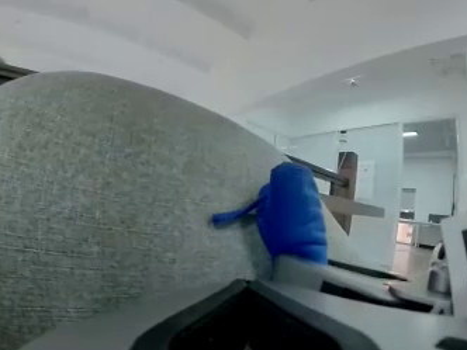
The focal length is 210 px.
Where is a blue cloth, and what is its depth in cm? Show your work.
Position in the image: (287, 205)
Opposite edges: (265, 246), (307, 168)
Size in pixels = √((307 - 265)² + (246 - 168)²) = 89 px
Physical size ≈ 7.3 cm
Depth = focal length × physical size / size in pixels = 210 × 7.3 / 89 = 17.2 cm
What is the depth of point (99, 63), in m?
4.081
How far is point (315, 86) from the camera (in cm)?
231.7
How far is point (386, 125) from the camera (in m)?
3.152
